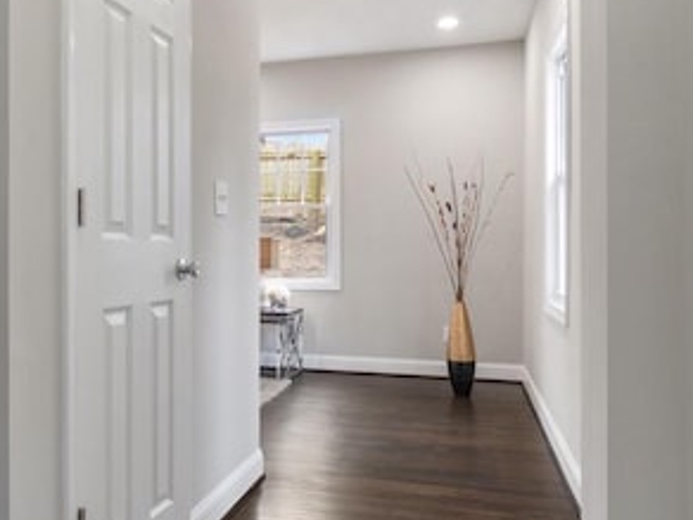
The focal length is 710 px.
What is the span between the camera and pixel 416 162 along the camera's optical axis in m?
5.94

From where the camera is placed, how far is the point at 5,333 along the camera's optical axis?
134 cm

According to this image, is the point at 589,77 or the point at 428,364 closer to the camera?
the point at 589,77

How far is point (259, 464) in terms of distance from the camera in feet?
10.2

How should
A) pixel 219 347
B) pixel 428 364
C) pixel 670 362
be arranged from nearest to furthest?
pixel 670 362 < pixel 219 347 < pixel 428 364

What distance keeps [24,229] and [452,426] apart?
3.34 m

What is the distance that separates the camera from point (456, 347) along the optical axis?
17.1ft

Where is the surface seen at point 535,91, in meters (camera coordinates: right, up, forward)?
(1.17, 1.10, 4.90)

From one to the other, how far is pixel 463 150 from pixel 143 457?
4411 millimetres

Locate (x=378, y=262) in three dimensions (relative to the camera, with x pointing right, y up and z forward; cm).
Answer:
(22, -1, 602)

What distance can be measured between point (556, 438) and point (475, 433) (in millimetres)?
468

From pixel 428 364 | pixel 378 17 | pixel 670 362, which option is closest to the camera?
pixel 670 362

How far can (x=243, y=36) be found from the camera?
2883 millimetres

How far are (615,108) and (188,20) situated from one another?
50.3 inches

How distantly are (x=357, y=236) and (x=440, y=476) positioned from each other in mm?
2961

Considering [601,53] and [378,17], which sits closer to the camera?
[601,53]

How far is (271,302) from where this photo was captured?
584 cm

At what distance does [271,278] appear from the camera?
617 centimetres

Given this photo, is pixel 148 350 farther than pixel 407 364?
No

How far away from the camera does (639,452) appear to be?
1781 mm

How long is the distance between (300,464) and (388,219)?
116 inches

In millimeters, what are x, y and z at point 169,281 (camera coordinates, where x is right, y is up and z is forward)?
(-544, -65, 2110)

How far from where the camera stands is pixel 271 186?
6.20 metres
